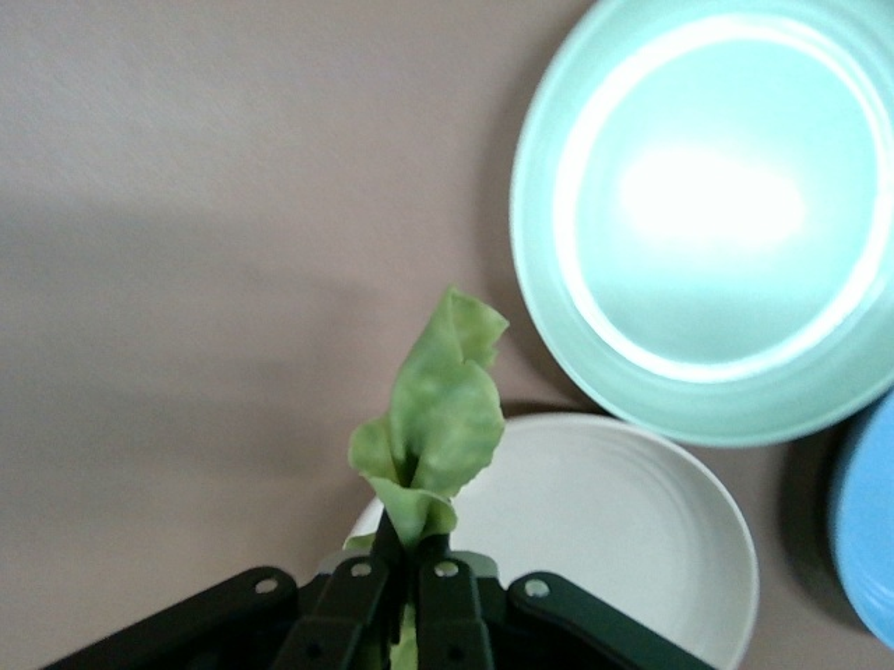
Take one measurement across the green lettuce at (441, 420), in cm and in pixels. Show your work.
True span ≈ 5.9 cm
Opposite edges: (385, 509), (506, 321)
Apparent span = √((506 − 385)² + (509 − 321)²) = 224 px
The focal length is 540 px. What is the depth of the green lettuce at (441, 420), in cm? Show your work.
Depth = focal length × true span ÷ apparent span = 540 × 5.9 ÷ 224 = 14.2 cm
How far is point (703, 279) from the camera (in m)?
0.234
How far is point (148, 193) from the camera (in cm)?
21.9
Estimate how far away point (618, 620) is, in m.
0.101
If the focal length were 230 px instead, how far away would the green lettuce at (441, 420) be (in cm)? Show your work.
Depth = focal length × true span ÷ apparent span = 230 × 5.9 ÷ 224 = 6.1 cm
